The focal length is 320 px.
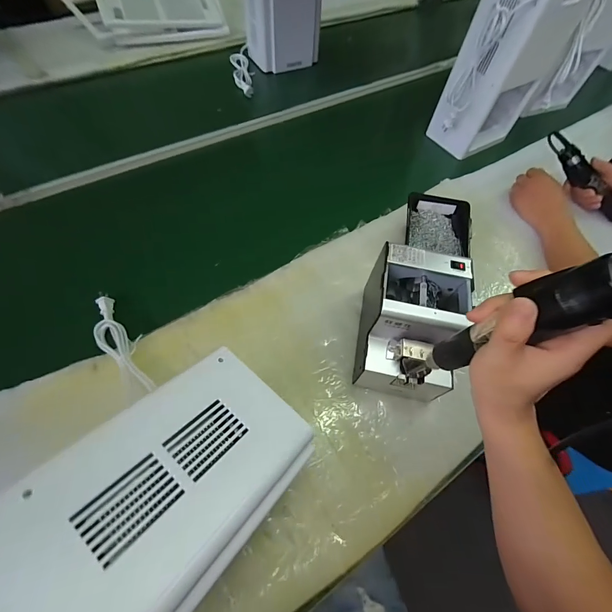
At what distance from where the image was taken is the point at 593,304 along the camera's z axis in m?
0.204

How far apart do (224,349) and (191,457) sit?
106 mm

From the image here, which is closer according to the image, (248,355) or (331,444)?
(331,444)

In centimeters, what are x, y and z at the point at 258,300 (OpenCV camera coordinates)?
(-8.6, -0.9, 57.9)

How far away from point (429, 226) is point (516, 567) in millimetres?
516

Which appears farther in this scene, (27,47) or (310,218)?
(27,47)

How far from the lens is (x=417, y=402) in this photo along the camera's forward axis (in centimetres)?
49.9

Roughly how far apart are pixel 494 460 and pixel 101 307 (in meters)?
0.584

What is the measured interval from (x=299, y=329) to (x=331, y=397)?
5.03 inches

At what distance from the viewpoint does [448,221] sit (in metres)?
0.643

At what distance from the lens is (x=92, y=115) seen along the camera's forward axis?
36.15 inches

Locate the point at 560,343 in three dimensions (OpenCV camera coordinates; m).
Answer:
(0.190, 0.028, 0.241)

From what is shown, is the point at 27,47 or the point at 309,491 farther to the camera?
the point at 27,47

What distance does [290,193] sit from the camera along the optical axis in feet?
2.758

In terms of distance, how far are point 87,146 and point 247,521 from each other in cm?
112.9

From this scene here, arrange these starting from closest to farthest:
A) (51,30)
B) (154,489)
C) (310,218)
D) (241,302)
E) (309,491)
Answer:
(154,489)
(309,491)
(241,302)
(310,218)
(51,30)

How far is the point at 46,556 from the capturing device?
28.5cm

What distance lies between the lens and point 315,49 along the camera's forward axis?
0.995 m

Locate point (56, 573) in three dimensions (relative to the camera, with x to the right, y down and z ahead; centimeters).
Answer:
(-21.7, 23.3, 28.1)

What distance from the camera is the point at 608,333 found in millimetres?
222

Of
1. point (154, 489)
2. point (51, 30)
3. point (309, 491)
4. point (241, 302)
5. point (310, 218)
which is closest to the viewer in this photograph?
point (154, 489)

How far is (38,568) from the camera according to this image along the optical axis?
0.280 metres

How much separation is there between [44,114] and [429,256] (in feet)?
3.574
